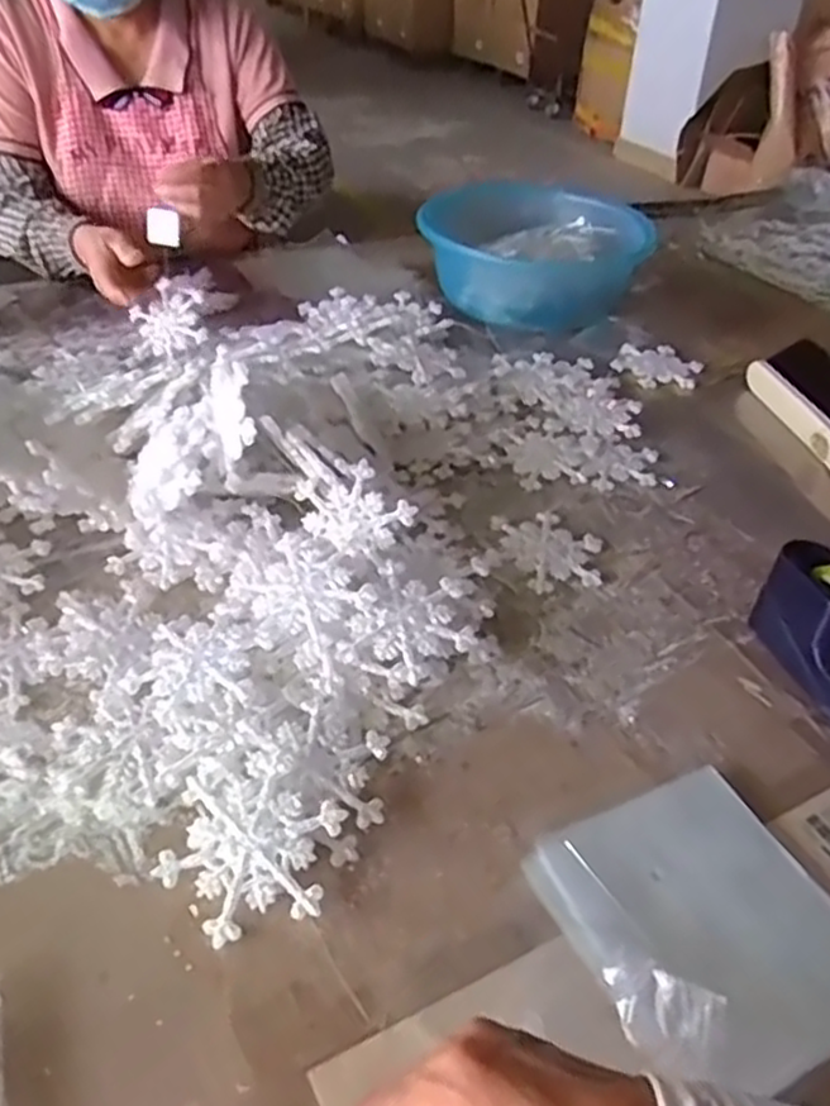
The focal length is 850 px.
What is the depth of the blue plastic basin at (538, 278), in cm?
116.3
